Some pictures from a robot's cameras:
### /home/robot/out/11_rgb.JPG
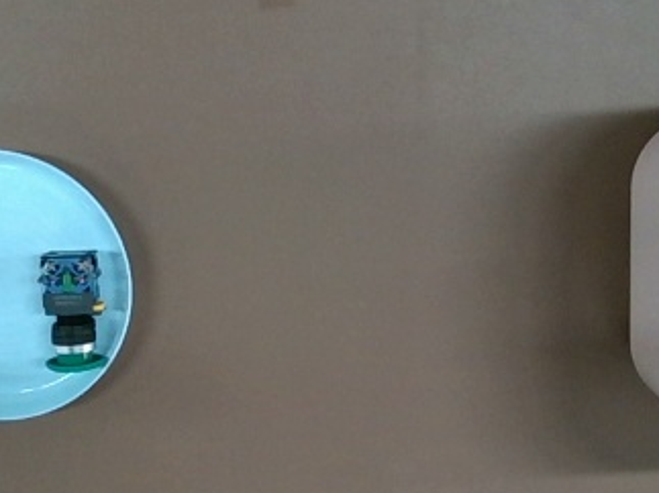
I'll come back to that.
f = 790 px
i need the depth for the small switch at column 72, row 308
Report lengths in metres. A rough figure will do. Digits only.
0.50

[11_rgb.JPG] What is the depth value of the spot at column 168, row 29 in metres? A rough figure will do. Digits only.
0.50

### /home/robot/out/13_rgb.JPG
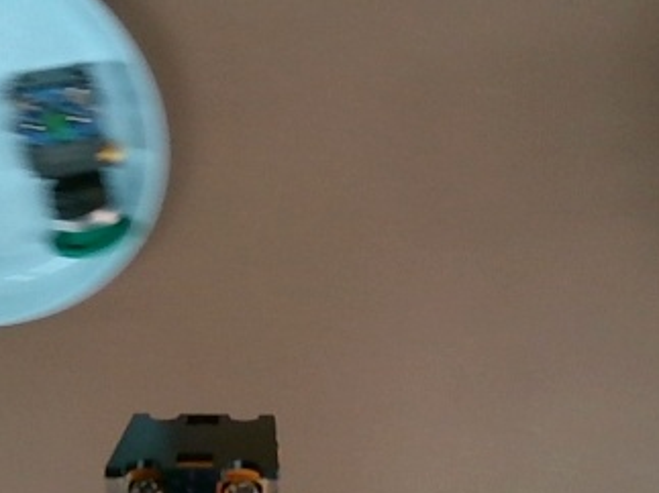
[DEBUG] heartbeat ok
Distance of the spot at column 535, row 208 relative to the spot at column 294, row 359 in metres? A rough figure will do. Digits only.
0.15

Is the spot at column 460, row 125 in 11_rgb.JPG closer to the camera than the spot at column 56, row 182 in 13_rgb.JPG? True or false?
false

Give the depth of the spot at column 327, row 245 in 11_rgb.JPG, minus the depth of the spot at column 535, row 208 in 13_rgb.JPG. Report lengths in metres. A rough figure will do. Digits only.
0.13

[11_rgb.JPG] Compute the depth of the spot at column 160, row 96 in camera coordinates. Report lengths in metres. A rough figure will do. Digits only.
0.51

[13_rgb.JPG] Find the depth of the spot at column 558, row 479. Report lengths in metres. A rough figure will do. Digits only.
0.51

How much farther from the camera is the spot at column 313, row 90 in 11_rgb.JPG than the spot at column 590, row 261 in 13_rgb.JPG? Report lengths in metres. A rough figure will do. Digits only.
0.09

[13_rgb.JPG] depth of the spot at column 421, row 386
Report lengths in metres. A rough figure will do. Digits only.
0.45

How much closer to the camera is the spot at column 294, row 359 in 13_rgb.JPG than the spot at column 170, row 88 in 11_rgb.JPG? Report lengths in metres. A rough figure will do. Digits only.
0.08

